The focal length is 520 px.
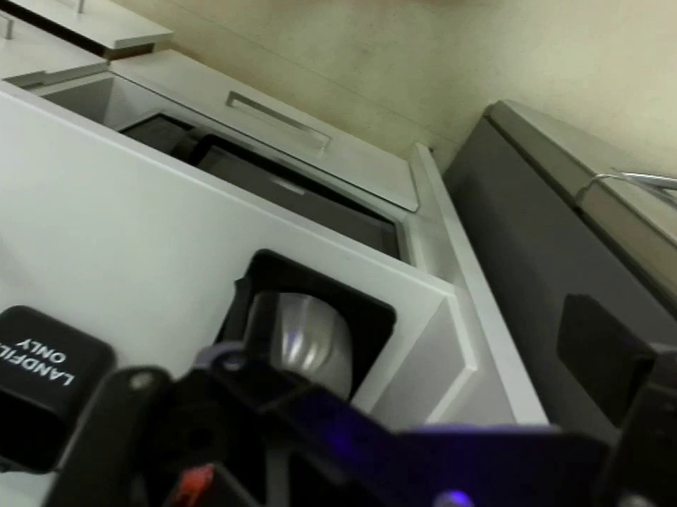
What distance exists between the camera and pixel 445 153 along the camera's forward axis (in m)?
1.55

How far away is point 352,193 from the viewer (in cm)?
105.8

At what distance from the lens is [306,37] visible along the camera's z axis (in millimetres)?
1420

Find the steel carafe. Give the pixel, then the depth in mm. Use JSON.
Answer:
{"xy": [312, 338], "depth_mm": 661}

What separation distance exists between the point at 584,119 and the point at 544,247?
814mm

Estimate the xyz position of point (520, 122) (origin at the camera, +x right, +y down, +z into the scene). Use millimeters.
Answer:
(428, -308, 1234)

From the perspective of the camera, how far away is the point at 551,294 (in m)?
0.78

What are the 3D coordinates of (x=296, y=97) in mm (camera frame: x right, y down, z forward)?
(-122, -450, 1489)

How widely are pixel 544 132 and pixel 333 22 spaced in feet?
2.13

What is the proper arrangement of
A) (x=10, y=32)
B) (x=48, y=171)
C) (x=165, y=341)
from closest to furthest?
1. (x=48, y=171)
2. (x=165, y=341)
3. (x=10, y=32)

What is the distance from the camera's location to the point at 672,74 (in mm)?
1430

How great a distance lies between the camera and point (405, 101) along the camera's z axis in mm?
1488

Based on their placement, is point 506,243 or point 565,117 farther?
point 565,117

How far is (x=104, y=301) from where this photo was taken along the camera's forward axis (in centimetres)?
73.8

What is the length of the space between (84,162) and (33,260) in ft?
0.58

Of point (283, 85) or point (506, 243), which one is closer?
point (506, 243)

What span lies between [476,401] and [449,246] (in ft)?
1.08

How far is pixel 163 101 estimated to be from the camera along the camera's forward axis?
1.03 metres
